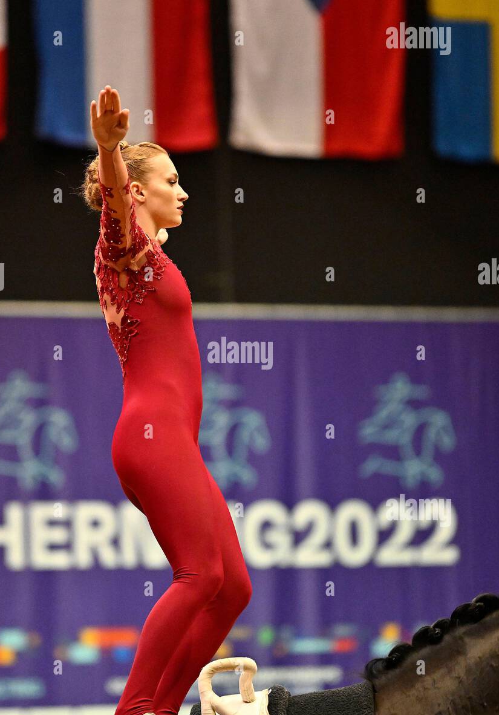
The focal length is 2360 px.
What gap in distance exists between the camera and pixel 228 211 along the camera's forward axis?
44.0 ft

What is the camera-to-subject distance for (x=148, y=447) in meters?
5.60

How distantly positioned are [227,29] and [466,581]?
134 inches

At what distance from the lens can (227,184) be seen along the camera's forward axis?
13385 mm

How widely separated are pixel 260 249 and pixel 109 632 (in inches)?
93.9

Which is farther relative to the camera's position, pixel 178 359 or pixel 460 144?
pixel 460 144

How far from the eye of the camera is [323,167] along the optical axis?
538 inches

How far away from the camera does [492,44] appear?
13.7 meters

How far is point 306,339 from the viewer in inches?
526

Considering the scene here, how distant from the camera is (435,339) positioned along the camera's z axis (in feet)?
45.1

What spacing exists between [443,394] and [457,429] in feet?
0.71

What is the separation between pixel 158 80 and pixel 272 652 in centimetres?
318

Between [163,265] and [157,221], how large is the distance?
0.91 ft

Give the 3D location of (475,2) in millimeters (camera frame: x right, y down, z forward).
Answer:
(1300, -2044, 13644)

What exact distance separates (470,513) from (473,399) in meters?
0.69

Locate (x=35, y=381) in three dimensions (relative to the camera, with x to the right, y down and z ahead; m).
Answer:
(-1.16, 0.13, 12.77)

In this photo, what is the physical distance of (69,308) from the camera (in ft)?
42.3

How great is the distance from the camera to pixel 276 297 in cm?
1338

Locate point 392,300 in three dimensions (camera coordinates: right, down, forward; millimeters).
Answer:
(829, -332, 13734)
